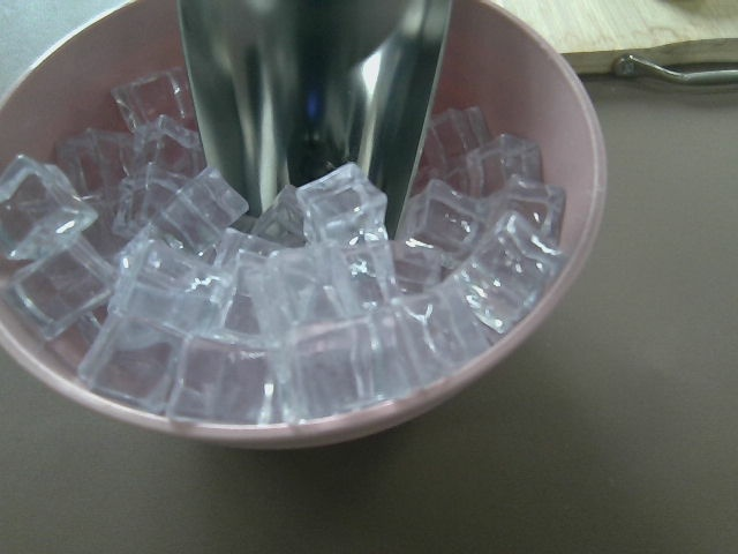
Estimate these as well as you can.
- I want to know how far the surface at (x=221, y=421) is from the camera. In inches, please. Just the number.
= 5.3
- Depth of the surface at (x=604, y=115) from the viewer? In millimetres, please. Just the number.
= 314
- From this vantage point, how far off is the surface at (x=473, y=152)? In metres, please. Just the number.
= 0.218
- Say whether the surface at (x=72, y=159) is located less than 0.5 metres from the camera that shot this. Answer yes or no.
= Yes.
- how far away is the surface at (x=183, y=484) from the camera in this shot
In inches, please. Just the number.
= 8.3
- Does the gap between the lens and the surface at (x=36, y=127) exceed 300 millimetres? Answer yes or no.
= No.
